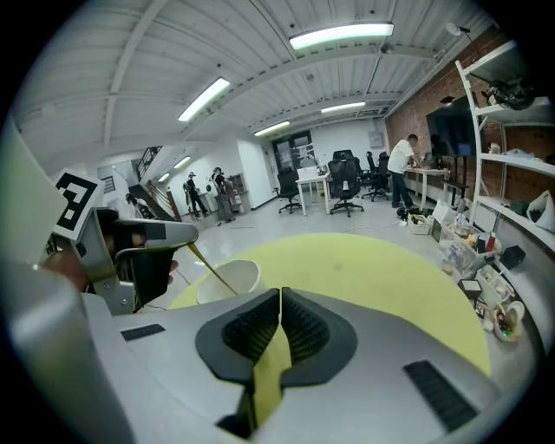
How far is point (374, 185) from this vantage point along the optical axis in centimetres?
311.1

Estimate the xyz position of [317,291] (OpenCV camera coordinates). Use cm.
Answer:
(8.0, 14.5, 25.9)

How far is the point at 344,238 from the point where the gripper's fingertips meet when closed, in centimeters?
38.7

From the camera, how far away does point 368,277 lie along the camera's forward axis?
0.25 m

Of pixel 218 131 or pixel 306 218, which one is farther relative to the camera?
pixel 218 131

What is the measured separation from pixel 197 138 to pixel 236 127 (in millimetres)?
1408

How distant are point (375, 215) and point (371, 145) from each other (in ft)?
14.79

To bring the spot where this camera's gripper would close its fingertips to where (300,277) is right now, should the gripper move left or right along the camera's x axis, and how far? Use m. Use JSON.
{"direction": "right", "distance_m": 0.056}

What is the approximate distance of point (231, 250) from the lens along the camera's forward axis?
228.8cm

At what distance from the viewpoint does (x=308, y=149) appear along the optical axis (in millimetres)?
5315

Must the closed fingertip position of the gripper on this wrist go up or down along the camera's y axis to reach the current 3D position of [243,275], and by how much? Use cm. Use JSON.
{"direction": "down", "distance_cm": 4.1}

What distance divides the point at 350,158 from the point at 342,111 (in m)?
3.67

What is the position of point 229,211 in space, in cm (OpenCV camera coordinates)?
(-164.5, -41.0, 406.8)

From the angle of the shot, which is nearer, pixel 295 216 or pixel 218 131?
pixel 295 216

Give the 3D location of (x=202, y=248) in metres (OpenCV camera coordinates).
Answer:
(-1.727, 0.544, 2.648)

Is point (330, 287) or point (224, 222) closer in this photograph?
point (330, 287)

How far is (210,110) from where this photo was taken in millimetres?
2098

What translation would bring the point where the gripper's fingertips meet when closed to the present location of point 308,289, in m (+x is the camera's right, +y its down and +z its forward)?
(0.068, 0.091, 0.165)

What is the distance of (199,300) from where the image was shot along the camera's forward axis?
0.16 m

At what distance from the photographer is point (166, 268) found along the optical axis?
13.3cm

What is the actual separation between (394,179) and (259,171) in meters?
4.61

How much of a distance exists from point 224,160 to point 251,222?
2.79m

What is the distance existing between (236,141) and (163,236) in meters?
5.02

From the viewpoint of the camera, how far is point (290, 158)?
564.0 cm

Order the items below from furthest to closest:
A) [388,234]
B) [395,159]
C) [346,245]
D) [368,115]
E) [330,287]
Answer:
[368,115], [395,159], [388,234], [346,245], [330,287]

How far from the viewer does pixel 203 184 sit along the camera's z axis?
500.1cm

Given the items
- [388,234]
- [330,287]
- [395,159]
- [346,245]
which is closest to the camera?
[330,287]
